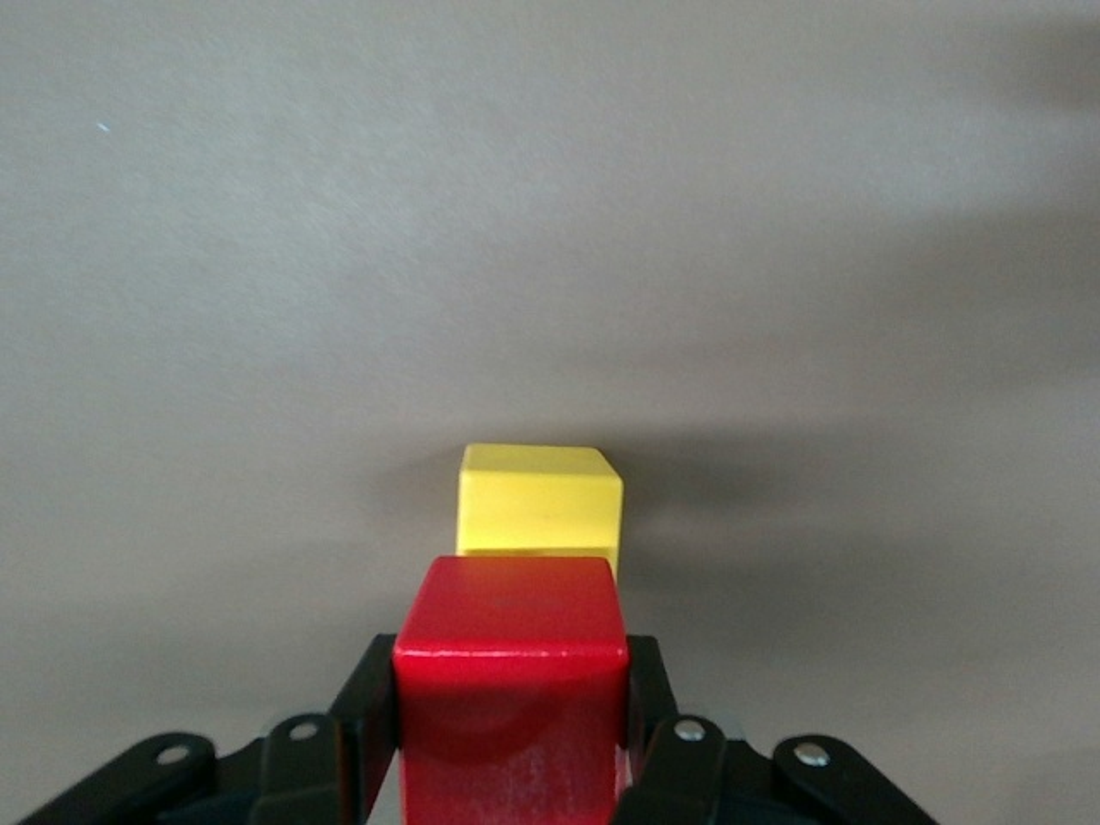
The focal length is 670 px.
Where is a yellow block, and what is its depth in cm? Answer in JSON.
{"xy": [533, 499], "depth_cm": 19.3}
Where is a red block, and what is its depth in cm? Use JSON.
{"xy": [509, 653], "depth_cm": 14.1}
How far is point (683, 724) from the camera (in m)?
0.116
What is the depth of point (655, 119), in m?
0.235
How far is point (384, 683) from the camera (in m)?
0.137
